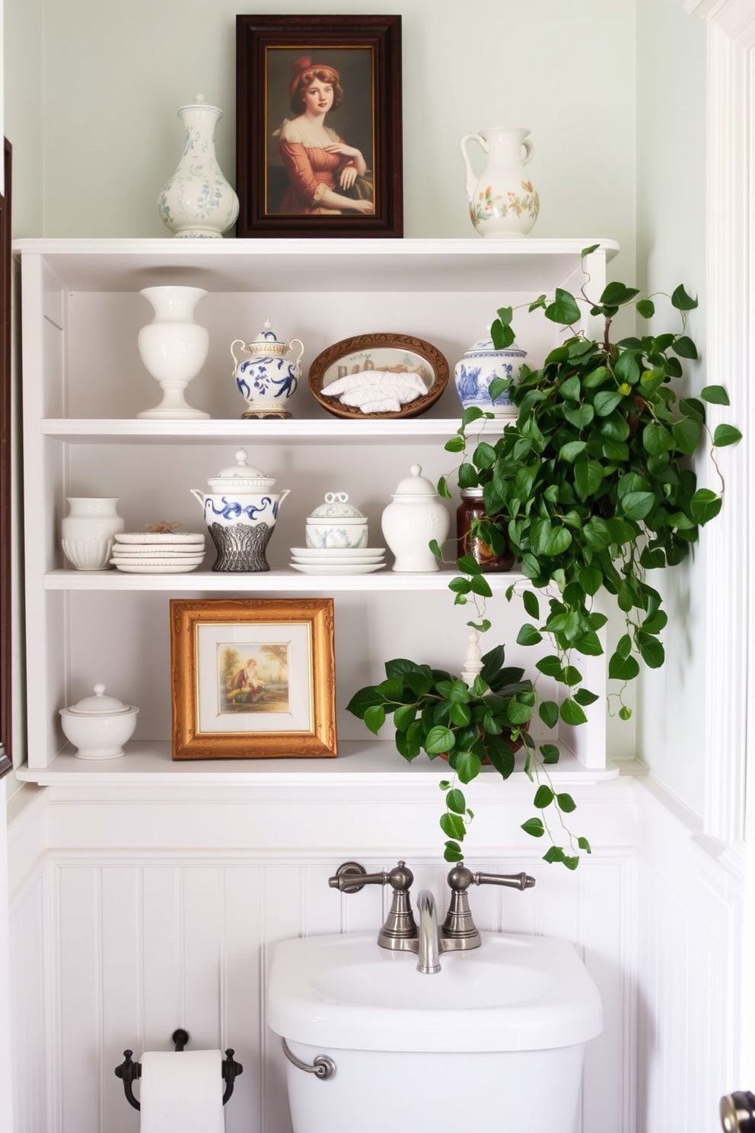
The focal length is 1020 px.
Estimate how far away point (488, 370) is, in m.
1.715
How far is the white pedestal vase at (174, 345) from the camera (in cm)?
177.1
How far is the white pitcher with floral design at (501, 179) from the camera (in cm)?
171.2
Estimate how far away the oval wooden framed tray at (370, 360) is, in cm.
181.4
